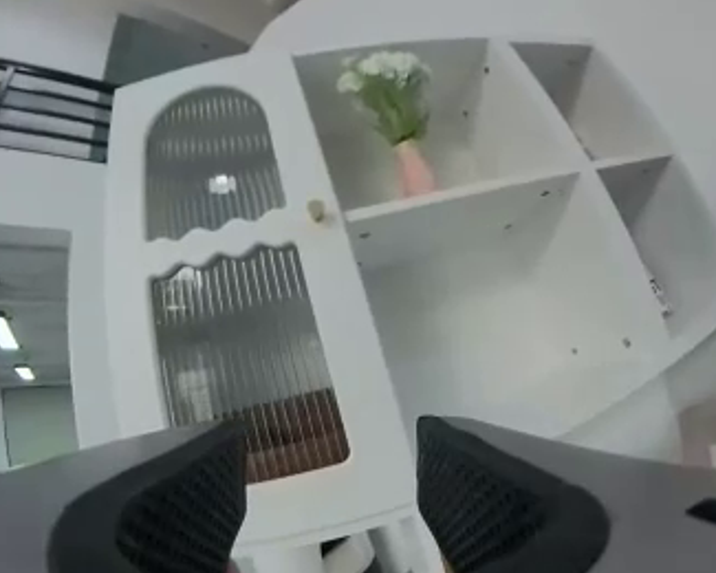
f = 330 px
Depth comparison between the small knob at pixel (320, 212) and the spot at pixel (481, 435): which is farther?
small knob at pixel (320, 212)
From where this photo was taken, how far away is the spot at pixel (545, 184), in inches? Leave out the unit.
18.2
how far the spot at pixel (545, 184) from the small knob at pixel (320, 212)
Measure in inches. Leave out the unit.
13.9
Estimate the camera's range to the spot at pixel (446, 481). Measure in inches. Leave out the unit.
3.2
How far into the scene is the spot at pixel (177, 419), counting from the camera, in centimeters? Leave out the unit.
31.2
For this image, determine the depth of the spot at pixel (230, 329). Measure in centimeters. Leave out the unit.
34.2
